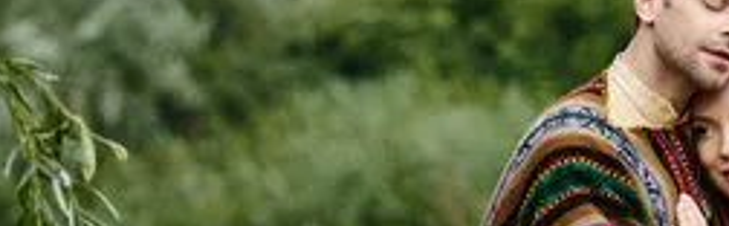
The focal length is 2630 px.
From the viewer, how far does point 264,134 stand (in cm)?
2547

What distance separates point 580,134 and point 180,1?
22.3 meters

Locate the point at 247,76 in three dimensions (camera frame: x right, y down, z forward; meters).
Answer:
(-1.18, -0.37, 26.53)

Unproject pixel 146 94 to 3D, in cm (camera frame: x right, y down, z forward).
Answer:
(-208, -18, 2501)

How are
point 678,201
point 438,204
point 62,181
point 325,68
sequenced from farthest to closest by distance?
1. point 325,68
2. point 438,204
3. point 62,181
4. point 678,201

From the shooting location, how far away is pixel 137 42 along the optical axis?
24.7 metres

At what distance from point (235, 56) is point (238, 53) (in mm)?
103

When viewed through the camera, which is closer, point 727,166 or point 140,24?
point 727,166

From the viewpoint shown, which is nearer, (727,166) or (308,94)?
(727,166)

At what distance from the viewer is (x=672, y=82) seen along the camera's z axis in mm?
3402

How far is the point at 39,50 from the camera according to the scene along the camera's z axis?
23.4 m

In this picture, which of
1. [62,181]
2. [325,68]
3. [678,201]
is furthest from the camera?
[325,68]

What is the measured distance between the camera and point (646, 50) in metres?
3.43

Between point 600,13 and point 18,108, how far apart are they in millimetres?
23106

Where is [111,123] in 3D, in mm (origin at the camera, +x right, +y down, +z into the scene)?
(-2355, 94, 24405)

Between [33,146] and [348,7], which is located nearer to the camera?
[33,146]

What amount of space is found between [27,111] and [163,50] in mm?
20130

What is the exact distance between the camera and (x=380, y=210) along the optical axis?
23.4 meters

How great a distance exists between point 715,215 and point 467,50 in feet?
83.3

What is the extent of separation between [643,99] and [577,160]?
0.52ft

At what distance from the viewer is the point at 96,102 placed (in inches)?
957

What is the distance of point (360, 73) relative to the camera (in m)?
28.9

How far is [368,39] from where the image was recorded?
93.3 feet
